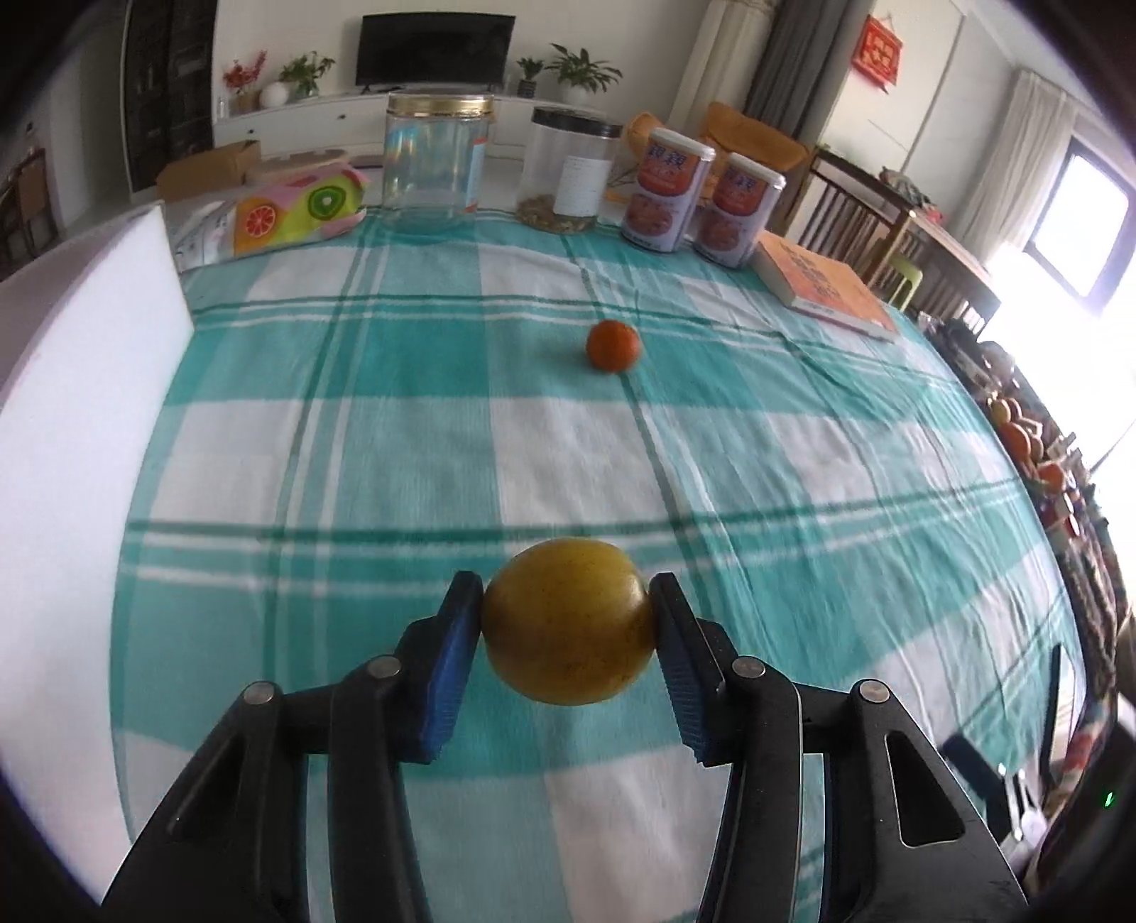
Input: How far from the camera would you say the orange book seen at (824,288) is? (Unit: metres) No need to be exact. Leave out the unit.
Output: 0.40
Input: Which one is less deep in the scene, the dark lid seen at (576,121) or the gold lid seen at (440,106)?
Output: gold lid
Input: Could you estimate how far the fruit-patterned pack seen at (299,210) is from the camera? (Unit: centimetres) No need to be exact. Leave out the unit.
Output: 26
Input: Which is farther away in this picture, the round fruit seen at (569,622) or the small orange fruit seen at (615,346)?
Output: small orange fruit
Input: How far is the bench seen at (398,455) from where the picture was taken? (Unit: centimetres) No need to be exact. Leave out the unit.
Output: 19
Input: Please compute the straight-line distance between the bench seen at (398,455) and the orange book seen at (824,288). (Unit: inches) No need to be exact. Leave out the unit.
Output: 18
